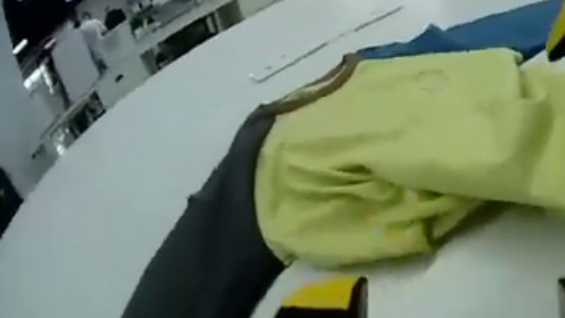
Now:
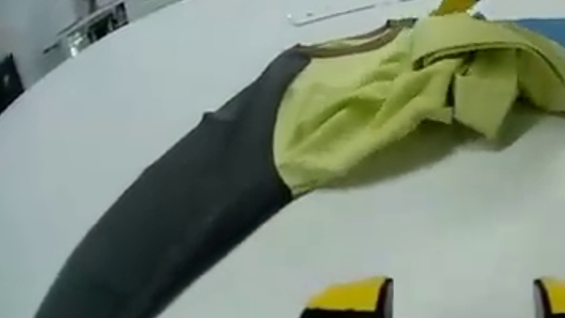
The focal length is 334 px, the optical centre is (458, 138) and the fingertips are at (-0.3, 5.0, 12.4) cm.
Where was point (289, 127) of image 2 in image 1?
[268, 195]
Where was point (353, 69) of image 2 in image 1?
[318, 117]
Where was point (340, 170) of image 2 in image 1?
[325, 228]
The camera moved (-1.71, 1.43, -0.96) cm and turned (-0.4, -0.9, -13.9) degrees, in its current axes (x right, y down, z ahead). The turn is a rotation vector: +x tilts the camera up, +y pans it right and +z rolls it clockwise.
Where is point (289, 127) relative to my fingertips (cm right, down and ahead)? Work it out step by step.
In image 1: (268, 195)
Lens distortion: too large to triangulate
Depth ≈ 23.1 cm
Right of the camera ≈ -12.9 cm
Down from the camera ≈ -0.8 cm
Offset = (right, down, depth) − fingertips = (-12.9, -0.8, 23.1) − (-0.3, 5.0, 12.4) = (-12.6, -5.8, 10.7) cm
Is that point where the fingertips would close? no
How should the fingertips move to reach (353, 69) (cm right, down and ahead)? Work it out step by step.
In image 1: (318, 117)
Lens distortion: too large to triangulate
Depth ≈ 30.9 cm
Right of the camera ≈ -10.3 cm
Down from the camera ≈ -6.7 cm
Offset = (right, down, depth) − fingertips = (-10.3, -6.7, 30.9) − (-0.3, 5.0, 12.4) = (-10.0, -11.7, 18.5) cm
Is that point where the fingertips would close? no
